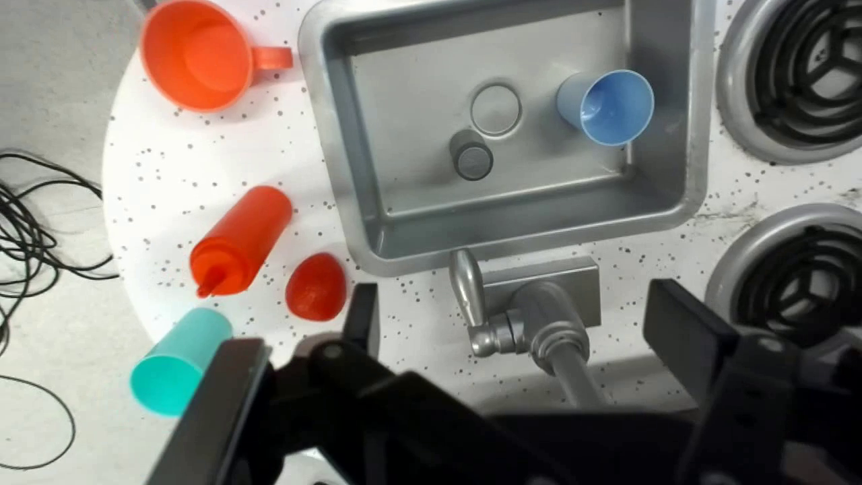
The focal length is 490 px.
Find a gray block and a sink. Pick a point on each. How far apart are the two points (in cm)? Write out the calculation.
Gray block: at (472, 156), depth ≈ 36.1 cm
Sink: at (407, 88), depth ≈ 34.5 cm
Difference across the image ≈ 6.5 cm
Depth difference = 36.1 - 34.5 = 1.6 cm
Total distance = √(difference across the image² + depth difference²) = √(6.5² + 1.6²) = 6.7 cm
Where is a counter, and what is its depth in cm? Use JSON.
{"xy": [262, 154], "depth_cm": 32.7}
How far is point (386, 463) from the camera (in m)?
0.100
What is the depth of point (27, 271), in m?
0.953
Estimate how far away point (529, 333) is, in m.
0.301
